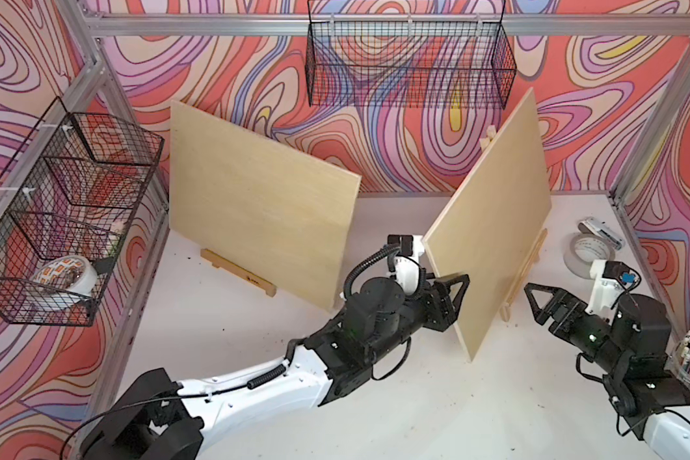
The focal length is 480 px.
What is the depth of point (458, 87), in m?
1.035
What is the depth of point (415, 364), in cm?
93.2
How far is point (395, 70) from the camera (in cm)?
101.6
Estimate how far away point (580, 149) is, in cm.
117.2
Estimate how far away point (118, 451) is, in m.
0.451
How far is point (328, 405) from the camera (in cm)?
60.7
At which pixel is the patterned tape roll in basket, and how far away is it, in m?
(79, 275), 0.727 m
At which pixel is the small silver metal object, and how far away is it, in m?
(599, 228), 1.122 m
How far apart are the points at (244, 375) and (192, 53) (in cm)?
73.5
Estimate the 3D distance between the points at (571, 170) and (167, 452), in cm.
112.0
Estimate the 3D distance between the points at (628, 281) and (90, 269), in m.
0.822
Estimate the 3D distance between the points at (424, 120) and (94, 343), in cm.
85.6
